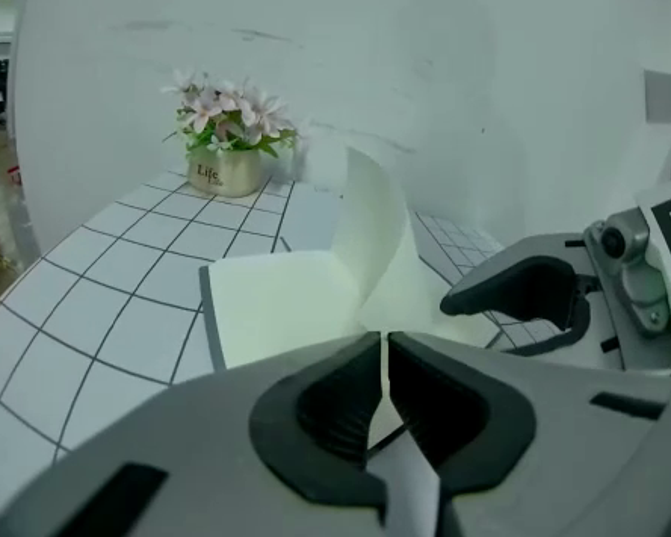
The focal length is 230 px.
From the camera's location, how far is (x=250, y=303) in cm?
22.3

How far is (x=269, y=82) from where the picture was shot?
14.93 inches

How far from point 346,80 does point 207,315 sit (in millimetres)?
481

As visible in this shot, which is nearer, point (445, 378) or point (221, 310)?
point (445, 378)

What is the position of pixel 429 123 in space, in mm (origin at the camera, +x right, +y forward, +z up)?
(210, 423, 332)

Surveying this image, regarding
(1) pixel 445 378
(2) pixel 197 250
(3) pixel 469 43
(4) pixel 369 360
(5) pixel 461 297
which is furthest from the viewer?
(3) pixel 469 43

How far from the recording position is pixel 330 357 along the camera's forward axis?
9.0 centimetres

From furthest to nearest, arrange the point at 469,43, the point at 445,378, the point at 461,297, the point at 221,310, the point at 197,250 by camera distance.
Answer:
the point at 469,43, the point at 197,250, the point at 221,310, the point at 461,297, the point at 445,378

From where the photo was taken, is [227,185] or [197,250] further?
[227,185]

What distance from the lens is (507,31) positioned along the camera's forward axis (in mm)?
257

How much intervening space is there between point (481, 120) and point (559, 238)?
49.4 centimetres

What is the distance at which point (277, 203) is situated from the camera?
0.39 m

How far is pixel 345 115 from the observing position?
422mm

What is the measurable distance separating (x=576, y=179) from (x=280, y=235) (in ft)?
3.11

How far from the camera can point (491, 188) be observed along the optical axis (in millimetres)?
513

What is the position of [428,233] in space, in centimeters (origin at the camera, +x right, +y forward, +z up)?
(19.8, 45.7, 7.1)

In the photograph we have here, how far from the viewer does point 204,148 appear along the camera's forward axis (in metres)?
0.32

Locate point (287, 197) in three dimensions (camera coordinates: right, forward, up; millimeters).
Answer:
(-93, 422, 132)

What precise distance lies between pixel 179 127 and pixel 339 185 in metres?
0.35

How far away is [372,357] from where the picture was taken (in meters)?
0.10

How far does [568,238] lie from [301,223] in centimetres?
33.8

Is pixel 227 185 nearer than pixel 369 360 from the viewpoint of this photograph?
No

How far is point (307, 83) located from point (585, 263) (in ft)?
1.74
